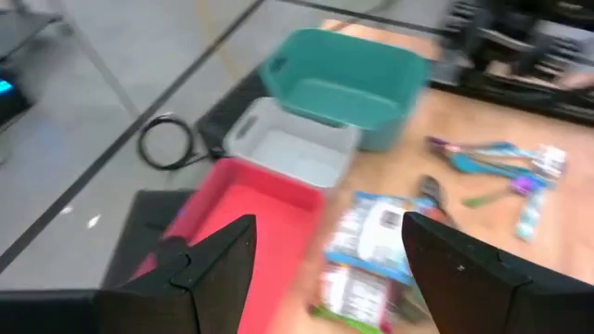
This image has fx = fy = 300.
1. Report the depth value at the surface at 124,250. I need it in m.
0.844 m
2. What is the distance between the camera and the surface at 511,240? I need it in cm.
46.9 cm
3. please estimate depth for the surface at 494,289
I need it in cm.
6.3 cm
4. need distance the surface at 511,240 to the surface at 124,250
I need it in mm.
918 mm
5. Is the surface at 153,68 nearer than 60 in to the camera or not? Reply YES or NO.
NO
